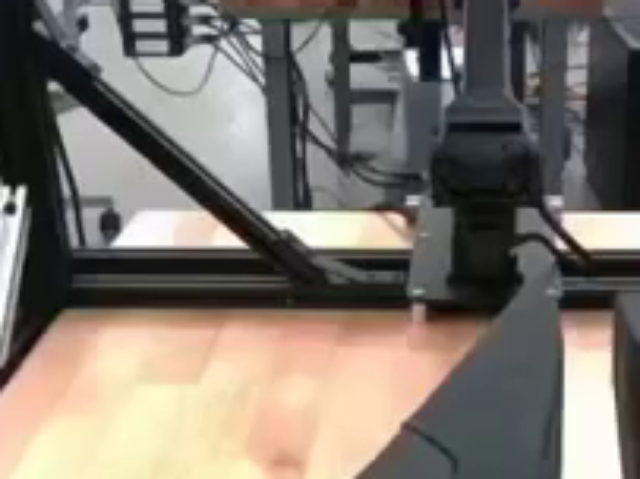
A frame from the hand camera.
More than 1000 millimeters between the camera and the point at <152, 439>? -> no
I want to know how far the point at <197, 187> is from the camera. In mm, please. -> 812 millimeters
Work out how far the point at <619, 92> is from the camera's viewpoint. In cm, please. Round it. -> 243 centimeters
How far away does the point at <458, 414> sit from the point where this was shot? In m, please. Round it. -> 0.08 meters
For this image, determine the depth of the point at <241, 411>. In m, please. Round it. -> 0.73 meters
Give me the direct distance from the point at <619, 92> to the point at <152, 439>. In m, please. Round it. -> 1.97 meters
